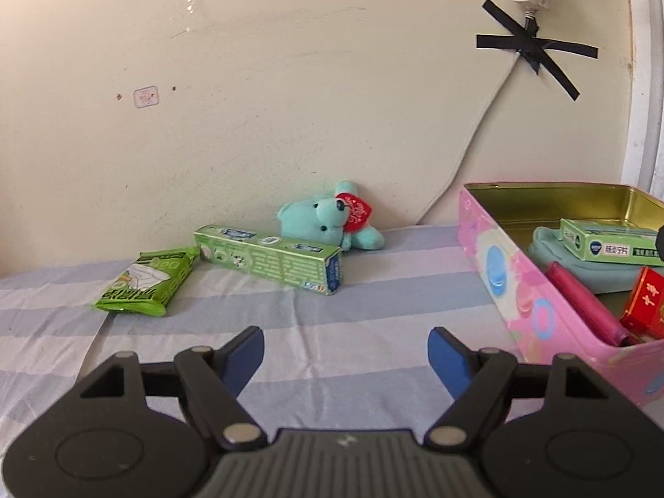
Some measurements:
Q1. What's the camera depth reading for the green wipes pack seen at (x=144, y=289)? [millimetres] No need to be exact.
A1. 317 millimetres

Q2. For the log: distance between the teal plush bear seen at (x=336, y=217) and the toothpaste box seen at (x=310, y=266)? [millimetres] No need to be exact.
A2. 74 millimetres

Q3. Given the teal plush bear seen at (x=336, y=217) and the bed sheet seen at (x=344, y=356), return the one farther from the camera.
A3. The teal plush bear

